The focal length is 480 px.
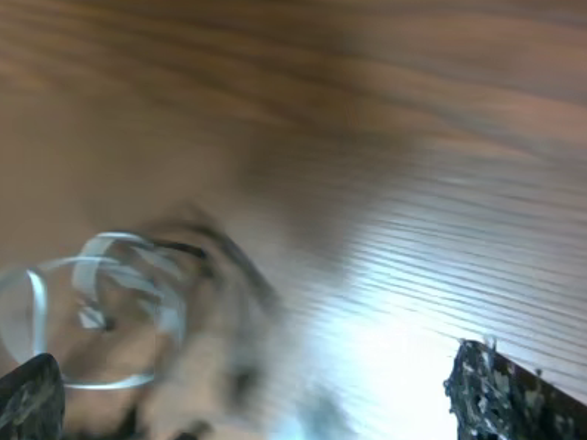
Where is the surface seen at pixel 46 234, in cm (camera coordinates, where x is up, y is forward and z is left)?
(-1.1, 36.5, 19.8)

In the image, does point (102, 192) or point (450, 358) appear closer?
point (450, 358)

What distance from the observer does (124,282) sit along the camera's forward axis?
33.0cm

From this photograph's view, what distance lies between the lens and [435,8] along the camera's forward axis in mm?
197

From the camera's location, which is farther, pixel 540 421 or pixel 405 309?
pixel 405 309

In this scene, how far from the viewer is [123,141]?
0.981 ft

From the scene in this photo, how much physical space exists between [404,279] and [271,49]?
128 mm

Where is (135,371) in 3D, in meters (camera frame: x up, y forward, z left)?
(-0.114, 0.348, 0.119)

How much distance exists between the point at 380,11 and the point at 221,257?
0.155 m

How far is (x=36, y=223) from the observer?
0.369 meters

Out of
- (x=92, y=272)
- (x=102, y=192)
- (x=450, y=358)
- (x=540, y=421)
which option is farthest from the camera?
(x=92, y=272)

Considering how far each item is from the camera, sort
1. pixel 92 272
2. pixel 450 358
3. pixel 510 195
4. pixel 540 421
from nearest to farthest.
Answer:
pixel 540 421 < pixel 510 195 < pixel 450 358 < pixel 92 272

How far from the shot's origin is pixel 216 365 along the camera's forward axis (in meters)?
0.303

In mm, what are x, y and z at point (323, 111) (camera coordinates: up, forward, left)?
(51, 230, -13)

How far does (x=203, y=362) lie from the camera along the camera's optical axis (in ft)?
1.013

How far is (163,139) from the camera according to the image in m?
0.282

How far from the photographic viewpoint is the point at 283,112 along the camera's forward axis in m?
0.240

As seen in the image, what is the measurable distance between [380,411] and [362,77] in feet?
0.547

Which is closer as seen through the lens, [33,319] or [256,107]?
[256,107]

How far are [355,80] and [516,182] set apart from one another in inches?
3.13

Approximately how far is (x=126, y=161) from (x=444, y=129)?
195 mm

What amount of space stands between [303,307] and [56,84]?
228 mm

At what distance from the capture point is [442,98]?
0.204 meters
